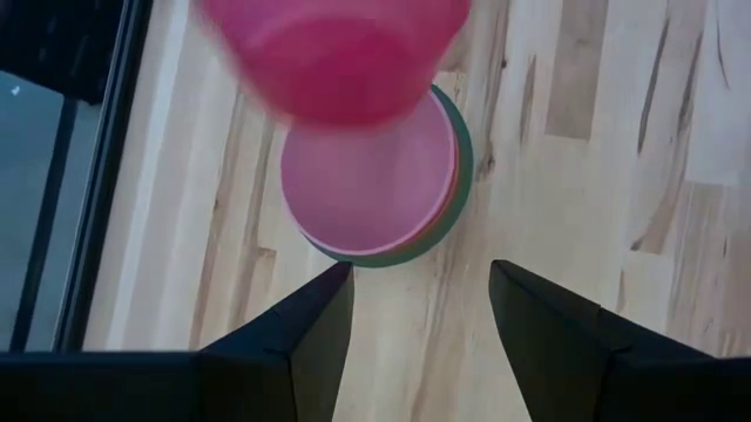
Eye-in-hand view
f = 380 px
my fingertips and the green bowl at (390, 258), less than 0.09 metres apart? no
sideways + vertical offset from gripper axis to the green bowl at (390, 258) 0.002 metres left / 0.084 metres down
